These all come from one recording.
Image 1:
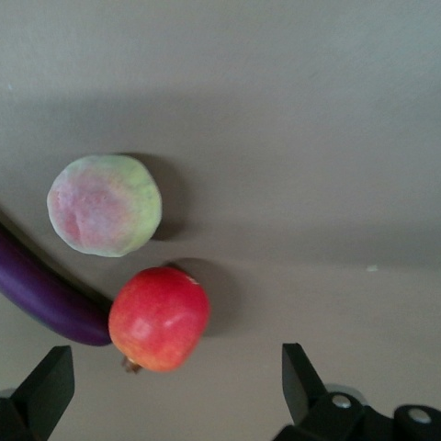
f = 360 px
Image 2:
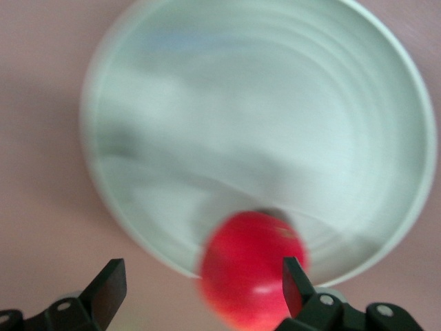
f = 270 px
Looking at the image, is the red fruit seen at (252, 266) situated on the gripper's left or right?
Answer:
right
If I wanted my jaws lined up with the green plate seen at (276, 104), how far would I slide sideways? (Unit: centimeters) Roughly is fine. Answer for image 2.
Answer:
5 to the right
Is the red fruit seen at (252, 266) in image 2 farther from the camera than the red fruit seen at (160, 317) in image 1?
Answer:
No
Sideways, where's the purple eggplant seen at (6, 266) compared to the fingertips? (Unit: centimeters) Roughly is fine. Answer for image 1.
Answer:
15 to the left
